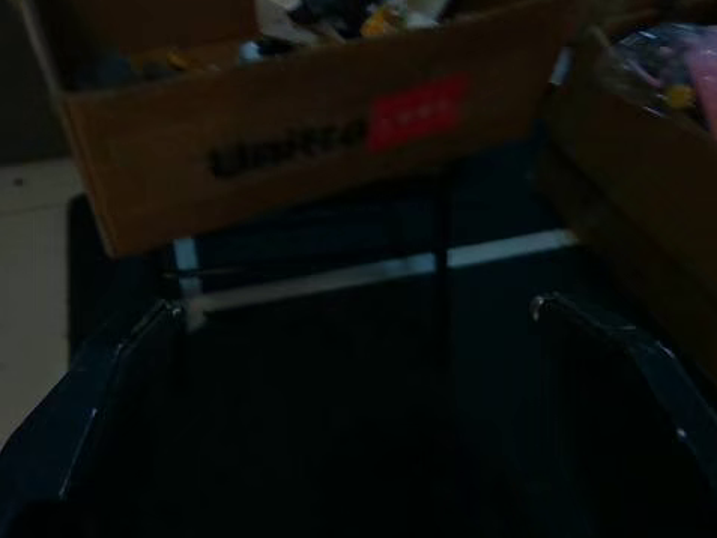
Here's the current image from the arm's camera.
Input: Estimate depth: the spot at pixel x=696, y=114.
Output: Approx. 82.1 centimetres.
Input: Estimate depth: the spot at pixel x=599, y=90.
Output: Approx. 89.9 centimetres.
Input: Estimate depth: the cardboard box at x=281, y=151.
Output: Approx. 50.3 centimetres.
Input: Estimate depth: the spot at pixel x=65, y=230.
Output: Approx. 104.4 centimetres.
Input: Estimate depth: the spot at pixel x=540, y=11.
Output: Approx. 50.8 centimetres.
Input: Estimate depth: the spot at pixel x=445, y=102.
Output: Approx. 55.1 centimetres.
